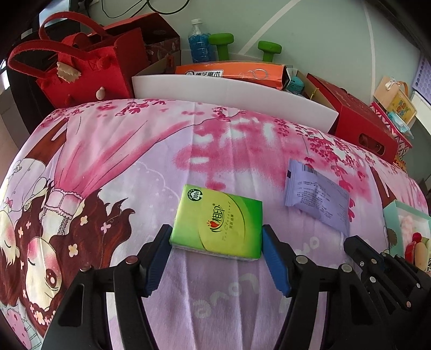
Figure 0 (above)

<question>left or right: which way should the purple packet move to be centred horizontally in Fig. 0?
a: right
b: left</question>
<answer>b</answer>
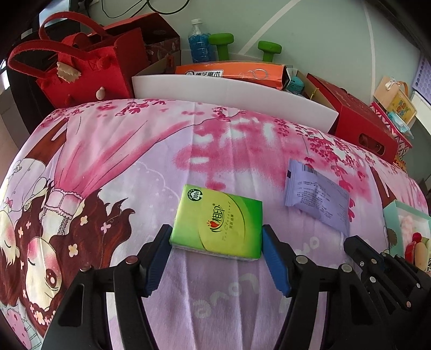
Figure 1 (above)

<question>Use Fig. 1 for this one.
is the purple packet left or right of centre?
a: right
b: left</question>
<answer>a</answer>
